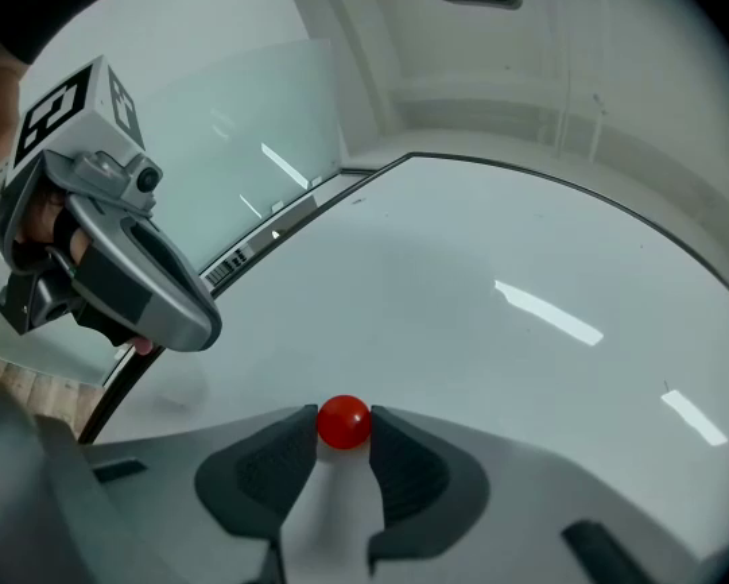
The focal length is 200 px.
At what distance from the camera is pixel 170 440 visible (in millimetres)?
105

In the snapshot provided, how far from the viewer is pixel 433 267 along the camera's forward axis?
0.568 feet

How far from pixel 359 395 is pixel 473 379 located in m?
0.071

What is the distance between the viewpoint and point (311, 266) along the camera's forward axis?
215mm

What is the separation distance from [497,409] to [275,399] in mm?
145

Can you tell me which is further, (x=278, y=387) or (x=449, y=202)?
(x=449, y=202)

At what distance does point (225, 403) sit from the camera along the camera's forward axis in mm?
131

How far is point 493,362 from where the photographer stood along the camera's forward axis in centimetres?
11.2

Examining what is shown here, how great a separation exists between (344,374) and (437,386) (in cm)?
6.0

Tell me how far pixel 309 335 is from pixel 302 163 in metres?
1.342

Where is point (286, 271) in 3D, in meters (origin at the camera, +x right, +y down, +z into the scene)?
(-0.089, -0.024, 0.221)

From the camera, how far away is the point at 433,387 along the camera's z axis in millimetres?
112

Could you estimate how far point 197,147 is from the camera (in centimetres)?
67.3

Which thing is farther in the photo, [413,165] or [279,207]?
[279,207]

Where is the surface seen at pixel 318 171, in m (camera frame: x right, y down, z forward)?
(-0.295, -0.823, 1.265)

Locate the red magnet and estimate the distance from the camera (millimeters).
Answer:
[344,421], 96 millimeters

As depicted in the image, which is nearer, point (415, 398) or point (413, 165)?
point (415, 398)

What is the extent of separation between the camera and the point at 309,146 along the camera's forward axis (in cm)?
109.3
